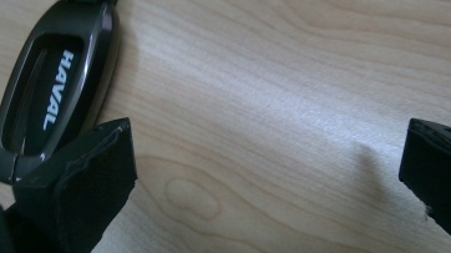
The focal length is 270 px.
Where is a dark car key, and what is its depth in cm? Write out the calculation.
Location: (60, 77)
Endpoints: (20, 53), (108, 85)
Span in the image = sqrt((108 - 20)**2 + (85 - 53)**2) = 94 px
True span ~ 4.1 cm
Distance = focal length * true span / span in the image = 270 * 4.1 / 94 = 11.8 cm
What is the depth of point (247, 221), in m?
0.110
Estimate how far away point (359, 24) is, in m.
0.129
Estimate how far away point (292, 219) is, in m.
0.108
